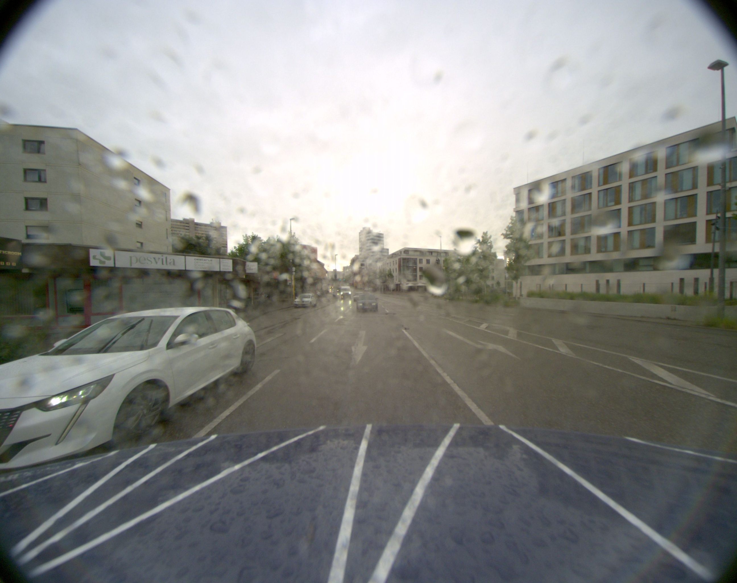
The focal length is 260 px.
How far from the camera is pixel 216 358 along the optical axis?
440 cm

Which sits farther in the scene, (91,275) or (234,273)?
(234,273)

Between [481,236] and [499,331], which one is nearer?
[499,331]

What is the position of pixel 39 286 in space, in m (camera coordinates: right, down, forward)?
(-18.43, -0.42, 14.43)

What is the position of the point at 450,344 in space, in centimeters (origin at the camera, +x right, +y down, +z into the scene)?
(251, 155, 807)

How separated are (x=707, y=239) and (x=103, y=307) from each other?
185ft

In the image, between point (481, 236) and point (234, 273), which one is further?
point (481, 236)

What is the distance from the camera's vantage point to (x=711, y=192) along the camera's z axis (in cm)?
2993

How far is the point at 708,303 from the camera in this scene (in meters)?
10.7

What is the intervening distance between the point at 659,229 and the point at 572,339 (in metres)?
40.7

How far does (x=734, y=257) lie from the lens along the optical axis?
97.6ft

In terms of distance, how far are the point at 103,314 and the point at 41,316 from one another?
2359 mm

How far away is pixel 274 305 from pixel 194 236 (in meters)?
42.3

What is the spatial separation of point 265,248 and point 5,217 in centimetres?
2496

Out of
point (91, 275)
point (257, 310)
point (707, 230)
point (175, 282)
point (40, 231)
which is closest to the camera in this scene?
point (91, 275)

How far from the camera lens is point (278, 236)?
168 feet

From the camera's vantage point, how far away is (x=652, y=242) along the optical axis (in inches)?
1472

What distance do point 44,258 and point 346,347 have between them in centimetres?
1461

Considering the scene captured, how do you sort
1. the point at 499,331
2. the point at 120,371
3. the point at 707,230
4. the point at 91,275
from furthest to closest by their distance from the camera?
the point at 707,230 → the point at 91,275 → the point at 499,331 → the point at 120,371

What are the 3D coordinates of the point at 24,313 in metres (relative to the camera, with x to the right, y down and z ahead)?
(-16.87, 0.93, 12.64)

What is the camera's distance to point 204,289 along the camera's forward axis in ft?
58.9

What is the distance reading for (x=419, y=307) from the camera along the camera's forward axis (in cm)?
2335

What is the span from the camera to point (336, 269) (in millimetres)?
62566
